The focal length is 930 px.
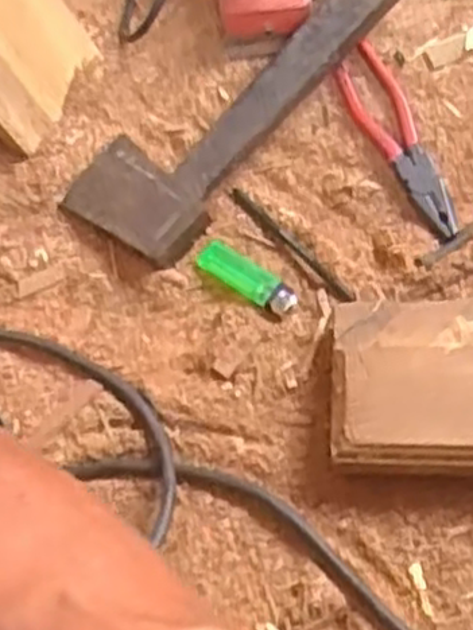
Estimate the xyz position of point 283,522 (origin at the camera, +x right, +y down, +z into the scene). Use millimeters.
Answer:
(33, 139, 663)

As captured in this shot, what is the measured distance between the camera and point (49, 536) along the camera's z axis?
0.309 metres

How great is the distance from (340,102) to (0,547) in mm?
548

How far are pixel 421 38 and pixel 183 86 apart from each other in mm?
210

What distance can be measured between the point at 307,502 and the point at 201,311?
162 millimetres

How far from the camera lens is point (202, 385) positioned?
0.702 metres

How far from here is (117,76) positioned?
2.612ft

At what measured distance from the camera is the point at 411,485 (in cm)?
65.6

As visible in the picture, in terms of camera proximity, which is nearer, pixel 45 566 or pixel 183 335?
pixel 45 566

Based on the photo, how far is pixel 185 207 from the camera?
0.725 meters

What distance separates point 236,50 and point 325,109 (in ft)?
0.335

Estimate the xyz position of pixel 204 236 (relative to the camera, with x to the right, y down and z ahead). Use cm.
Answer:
(-2.5, -6.3, 74.2)

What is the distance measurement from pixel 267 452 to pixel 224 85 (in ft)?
1.042

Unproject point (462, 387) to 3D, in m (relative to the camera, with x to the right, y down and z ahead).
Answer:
(0.151, 0.047, 0.630)

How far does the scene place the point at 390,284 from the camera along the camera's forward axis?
0.699 meters

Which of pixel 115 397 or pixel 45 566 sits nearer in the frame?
pixel 45 566

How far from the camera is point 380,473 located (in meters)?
0.659

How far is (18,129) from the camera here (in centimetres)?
76.6

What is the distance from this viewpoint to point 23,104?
761mm

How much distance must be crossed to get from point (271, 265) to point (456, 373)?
17.5cm
